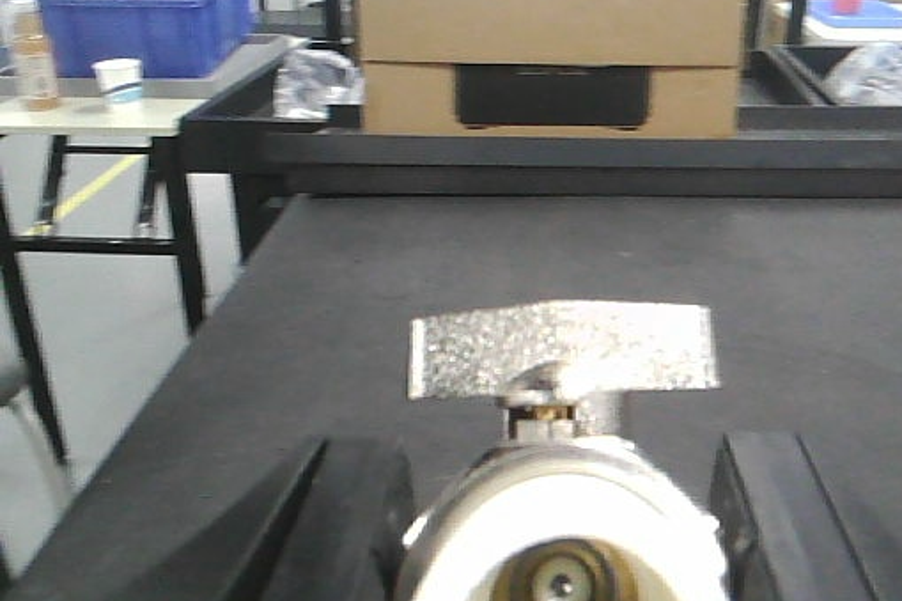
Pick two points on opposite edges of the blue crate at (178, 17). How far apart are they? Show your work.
Actual span ≈ 40.3 cm
Edges: (43, 17), (256, 17)
Span in pixels = 256 − 43 = 213 px
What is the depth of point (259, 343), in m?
0.771
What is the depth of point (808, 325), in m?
0.792
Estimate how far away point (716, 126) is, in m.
1.057
